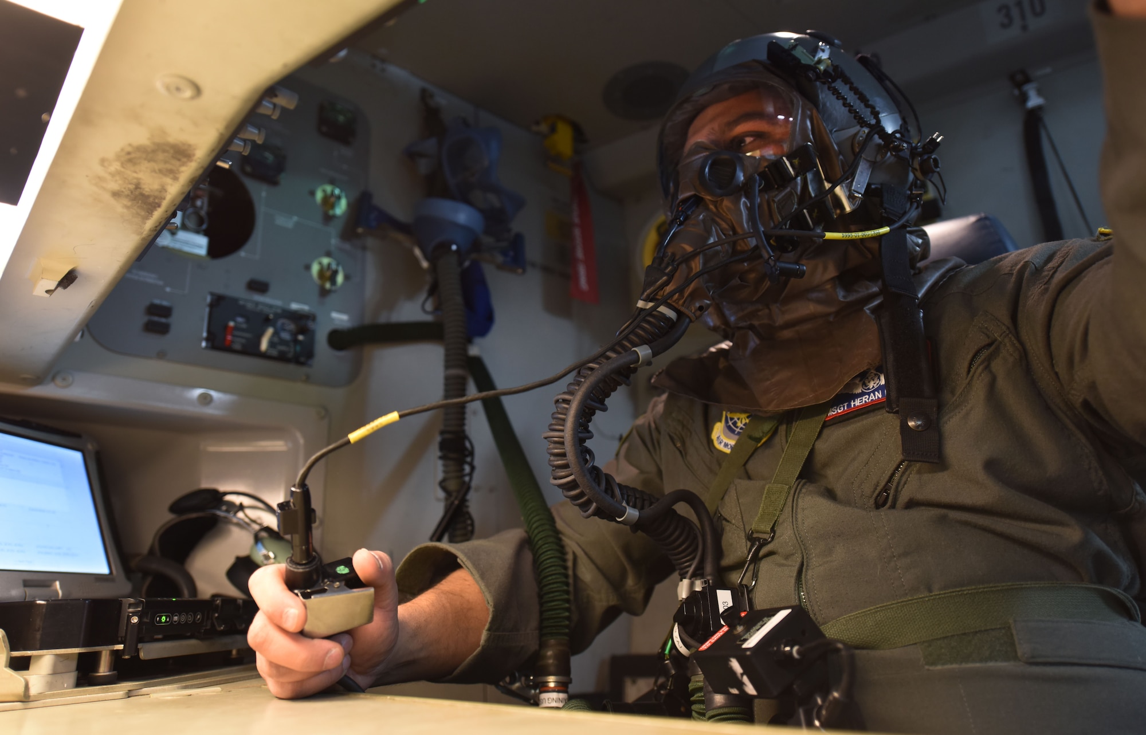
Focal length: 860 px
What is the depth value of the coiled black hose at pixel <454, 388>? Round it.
Approximately 119 centimeters.
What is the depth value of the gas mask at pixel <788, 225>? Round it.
Approximately 82 centimeters.
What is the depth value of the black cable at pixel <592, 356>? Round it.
Approximately 78 centimeters.
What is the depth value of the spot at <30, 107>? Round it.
Approximately 57 centimeters.
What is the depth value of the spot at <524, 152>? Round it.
Approximately 159 centimeters.
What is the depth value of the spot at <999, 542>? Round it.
Approximately 69 centimeters.
